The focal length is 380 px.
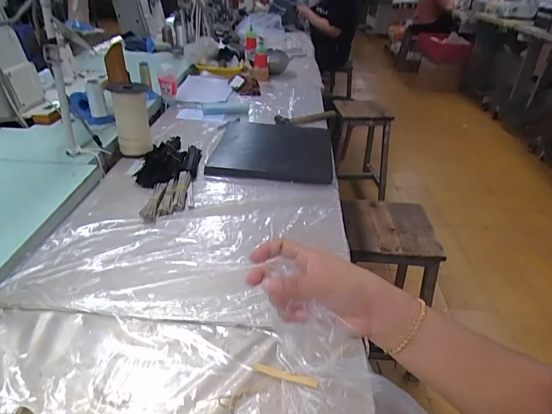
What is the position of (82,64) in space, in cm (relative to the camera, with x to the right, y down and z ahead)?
(-78.9, -58.0, 154.9)

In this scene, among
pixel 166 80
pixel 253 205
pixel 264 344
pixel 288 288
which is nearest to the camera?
pixel 288 288

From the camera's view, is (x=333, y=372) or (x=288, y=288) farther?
(x=333, y=372)

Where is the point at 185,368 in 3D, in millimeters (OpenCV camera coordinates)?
(-111, 198, 467)

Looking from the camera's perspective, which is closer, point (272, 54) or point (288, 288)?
point (288, 288)

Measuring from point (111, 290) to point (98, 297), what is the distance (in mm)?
19

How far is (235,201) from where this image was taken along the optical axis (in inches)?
30.96

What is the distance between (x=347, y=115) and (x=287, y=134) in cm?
95.5

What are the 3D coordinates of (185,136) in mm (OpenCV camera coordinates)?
(-244, -190, 1028)

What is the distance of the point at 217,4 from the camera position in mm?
2061

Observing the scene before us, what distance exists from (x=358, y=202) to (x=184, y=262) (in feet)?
2.251

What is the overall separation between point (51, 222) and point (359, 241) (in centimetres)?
72.1

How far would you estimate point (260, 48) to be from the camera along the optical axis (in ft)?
4.770

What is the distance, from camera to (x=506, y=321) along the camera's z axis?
4.843ft

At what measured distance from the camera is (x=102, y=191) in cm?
79.3

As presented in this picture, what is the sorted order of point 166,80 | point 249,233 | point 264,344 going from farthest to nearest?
point 166,80 → point 249,233 → point 264,344

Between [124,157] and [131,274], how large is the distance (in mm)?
425

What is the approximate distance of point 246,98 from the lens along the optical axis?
53.04 inches

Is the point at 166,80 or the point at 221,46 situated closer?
the point at 166,80

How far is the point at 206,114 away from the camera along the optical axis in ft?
3.865

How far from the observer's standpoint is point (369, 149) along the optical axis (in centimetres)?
221.8

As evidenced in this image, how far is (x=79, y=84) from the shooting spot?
1293 mm

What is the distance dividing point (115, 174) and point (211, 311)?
468 mm
